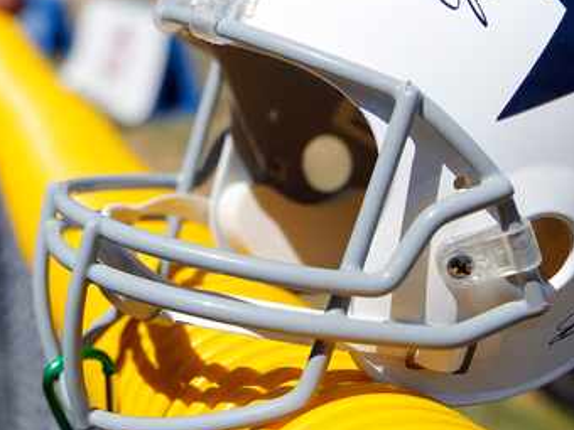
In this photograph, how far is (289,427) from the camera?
850mm

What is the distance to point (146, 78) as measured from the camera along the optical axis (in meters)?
8.71

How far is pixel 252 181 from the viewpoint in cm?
156

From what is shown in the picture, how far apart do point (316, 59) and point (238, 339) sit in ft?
1.09

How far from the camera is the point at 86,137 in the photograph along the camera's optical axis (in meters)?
1.57

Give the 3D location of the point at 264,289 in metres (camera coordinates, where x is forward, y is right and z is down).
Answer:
(1.17, -0.03, 0.09)

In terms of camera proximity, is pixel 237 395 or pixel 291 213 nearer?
pixel 237 395

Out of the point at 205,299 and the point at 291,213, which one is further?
the point at 291,213

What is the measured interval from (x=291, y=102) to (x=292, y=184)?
16 centimetres

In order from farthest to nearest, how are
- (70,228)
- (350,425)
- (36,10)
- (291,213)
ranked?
(36,10) → (291,213) → (70,228) → (350,425)

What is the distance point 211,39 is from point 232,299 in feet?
1.20

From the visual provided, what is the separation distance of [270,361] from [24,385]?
1256 millimetres

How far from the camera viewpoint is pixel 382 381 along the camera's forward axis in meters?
1.08

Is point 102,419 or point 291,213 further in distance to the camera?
point 291,213

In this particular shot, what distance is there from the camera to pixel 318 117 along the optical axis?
1.73 m

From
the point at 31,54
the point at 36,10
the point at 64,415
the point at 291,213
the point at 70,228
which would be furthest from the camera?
the point at 36,10

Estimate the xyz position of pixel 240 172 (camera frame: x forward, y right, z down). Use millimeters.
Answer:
(1529, -81, -73)

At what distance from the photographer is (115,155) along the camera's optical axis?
61.1 inches

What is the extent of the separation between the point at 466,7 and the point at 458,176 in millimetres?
206

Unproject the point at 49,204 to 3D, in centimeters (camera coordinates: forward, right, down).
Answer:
(111, -30, -1)

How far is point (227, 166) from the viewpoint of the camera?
1.49 meters

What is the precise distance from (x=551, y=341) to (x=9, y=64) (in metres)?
1.25

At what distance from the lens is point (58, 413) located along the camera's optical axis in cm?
102
